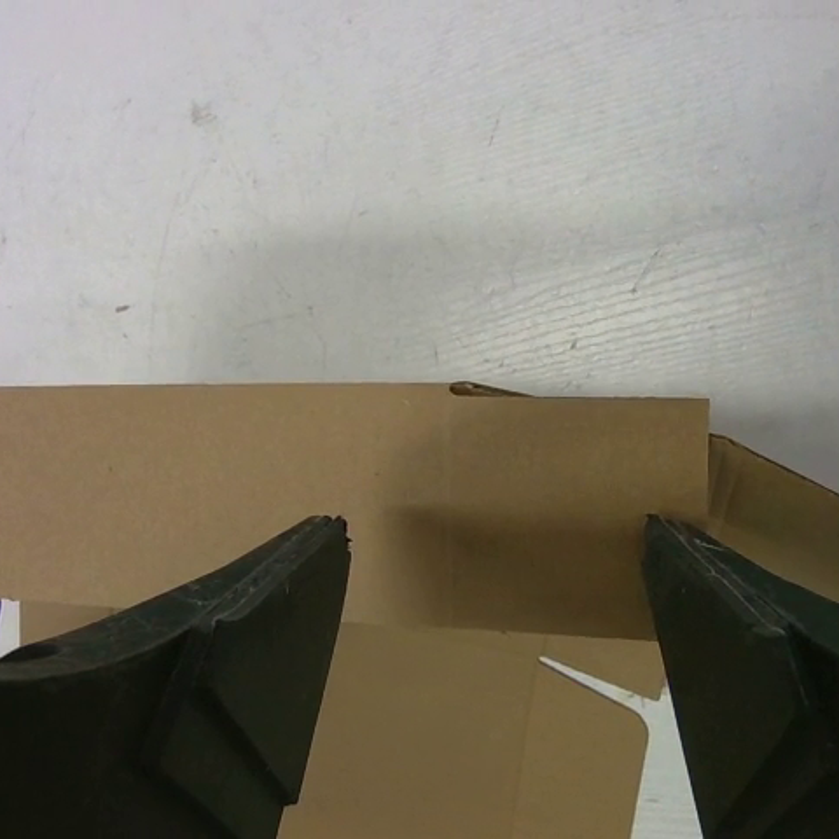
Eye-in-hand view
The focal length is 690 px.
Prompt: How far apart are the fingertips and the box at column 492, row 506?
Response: My estimate: 1cm.

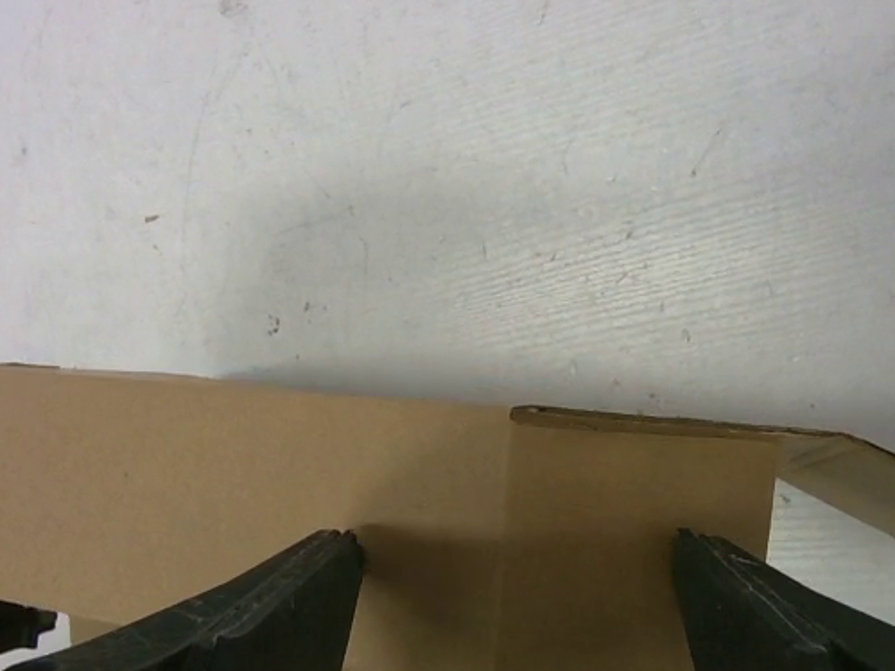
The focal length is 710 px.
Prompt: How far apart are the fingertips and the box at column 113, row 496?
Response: My estimate: 10cm.

